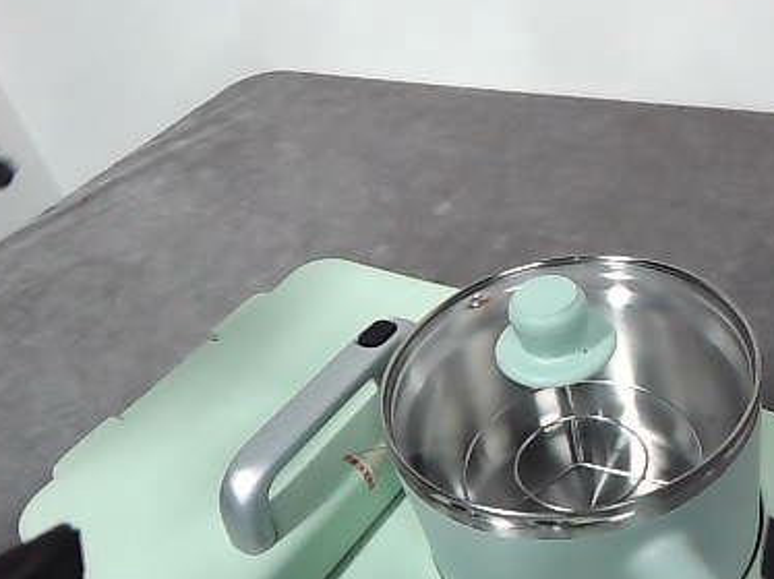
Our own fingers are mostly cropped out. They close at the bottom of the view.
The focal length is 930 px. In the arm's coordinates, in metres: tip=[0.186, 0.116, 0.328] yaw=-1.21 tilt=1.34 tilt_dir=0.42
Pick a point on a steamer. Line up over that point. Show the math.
Steamer: pixel (572, 455)
Where the gripper would land: below the picture
Gap right in the picture ≈ 0.016 m
Gap up in the picture ≈ 0.225 m
Picture right, in the arm's axes = (cos(yaw), sin(yaw)) = (cos(-1.21), sin(-1.21)) = (0.353, -0.936)
Picture up, in the arm's axes = (-sin(yaw), cos(yaw)) = (0.936, 0.353)
Move = gap right × picture right + gap up × picture up = 0.016 × (0.353, -0.936) + 0.225 × (0.936, 0.353) = (0.216, 0.064) m
Goal = tip + move = (0.186, 0.116) + (0.216, 0.064) = (0.402, 0.180) m
Distance to move = √(0.216² + 0.064²) = 0.225 m
Lined up before the move (within 0.02 m)? 0.225 ≥ 0.02, so no
